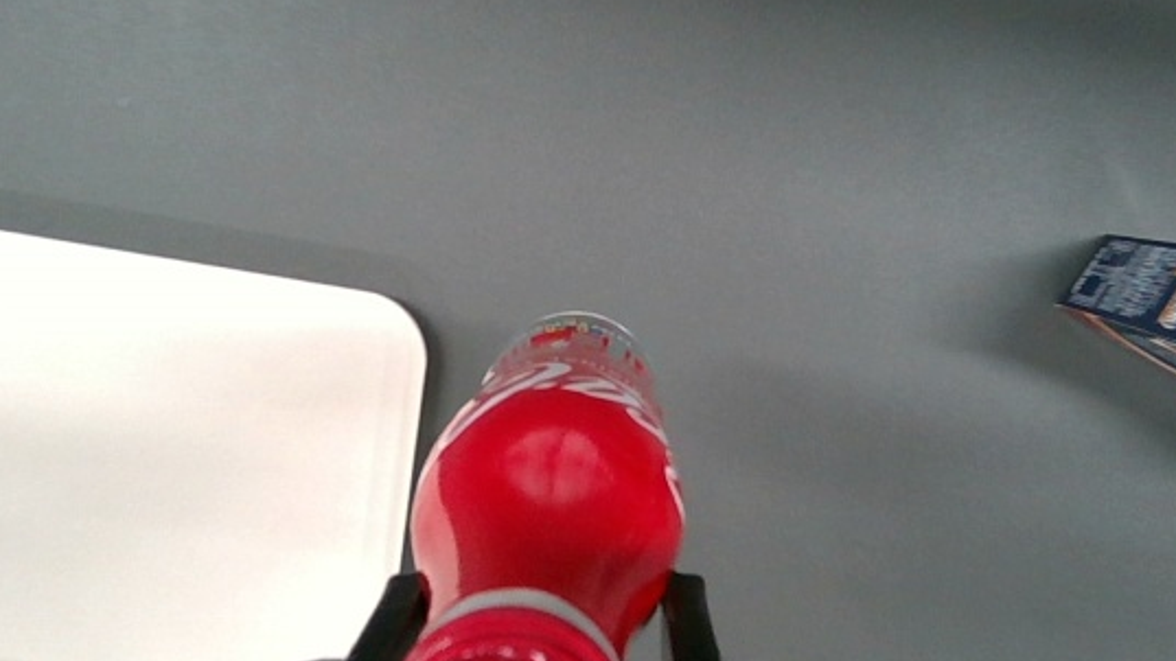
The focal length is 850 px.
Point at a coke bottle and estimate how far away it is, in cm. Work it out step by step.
Pixel: (542, 561)
Opposite edges: (416, 570), (650, 614)
Span in the image = √((650 - 416)² + (614 - 570)²) = 238 px
Real span ≈ 3.9 cm
Depth = focal length · real span / span in the image = 850 · 3.9 / 238 = 13.9 cm
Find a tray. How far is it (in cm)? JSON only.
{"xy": [119, 460], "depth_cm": 45.9}
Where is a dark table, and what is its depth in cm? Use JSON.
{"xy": [842, 88], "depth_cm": 41.8}
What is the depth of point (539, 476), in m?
0.143
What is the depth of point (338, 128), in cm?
42.7
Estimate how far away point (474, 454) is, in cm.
15.2
